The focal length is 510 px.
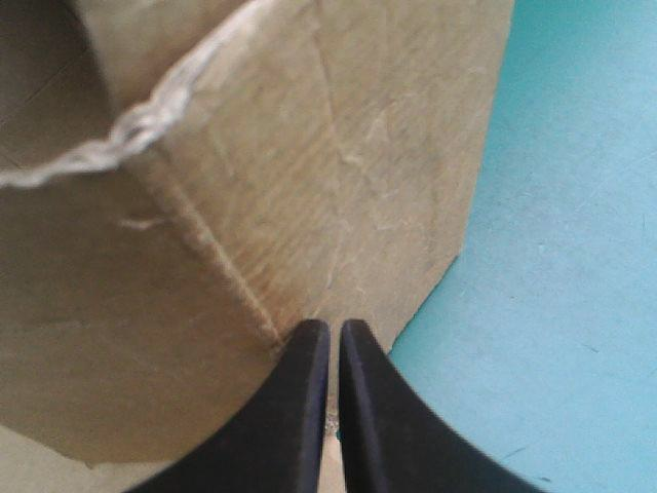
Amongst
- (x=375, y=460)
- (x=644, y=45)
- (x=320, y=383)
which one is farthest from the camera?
(x=644, y=45)

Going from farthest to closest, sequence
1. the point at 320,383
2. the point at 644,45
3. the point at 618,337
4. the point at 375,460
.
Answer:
the point at 644,45, the point at 618,337, the point at 320,383, the point at 375,460

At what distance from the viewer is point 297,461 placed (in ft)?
0.216

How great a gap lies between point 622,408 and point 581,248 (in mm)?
70

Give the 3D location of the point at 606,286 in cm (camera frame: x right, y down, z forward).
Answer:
(12.3, 2.8, 22.5)

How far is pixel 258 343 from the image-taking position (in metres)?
0.109

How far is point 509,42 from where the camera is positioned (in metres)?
0.293

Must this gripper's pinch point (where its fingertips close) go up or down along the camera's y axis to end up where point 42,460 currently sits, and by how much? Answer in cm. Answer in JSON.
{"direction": "down", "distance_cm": 7.2}

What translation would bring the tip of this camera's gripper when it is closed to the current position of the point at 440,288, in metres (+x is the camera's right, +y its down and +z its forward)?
(0.052, -0.002, 0.115)

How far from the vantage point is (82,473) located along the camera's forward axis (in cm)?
22.0

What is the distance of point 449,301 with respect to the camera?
233 millimetres

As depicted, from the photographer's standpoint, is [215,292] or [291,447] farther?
[215,292]

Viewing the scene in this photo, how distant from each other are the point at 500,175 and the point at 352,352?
18.4 centimetres

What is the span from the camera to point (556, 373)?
0.699 ft

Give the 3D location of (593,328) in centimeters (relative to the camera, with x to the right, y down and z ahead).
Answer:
(11.4, 4.5, 21.9)

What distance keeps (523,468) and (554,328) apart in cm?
5.9

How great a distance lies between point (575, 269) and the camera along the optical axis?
0.231 meters

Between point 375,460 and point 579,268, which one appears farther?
point 579,268

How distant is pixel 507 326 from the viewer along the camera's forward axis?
0.737 feet

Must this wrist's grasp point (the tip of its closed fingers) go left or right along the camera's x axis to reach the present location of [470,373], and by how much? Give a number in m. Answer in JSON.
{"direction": "right", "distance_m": 0.060}

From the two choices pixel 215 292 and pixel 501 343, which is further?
pixel 501 343

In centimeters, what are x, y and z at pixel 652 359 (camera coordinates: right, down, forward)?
(13.3, 5.6, 20.9)

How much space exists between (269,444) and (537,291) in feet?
0.621

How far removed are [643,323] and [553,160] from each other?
8.6 cm

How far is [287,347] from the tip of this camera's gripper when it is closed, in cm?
2.3

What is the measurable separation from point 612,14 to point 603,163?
0.326 ft

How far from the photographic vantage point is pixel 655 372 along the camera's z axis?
20.7cm
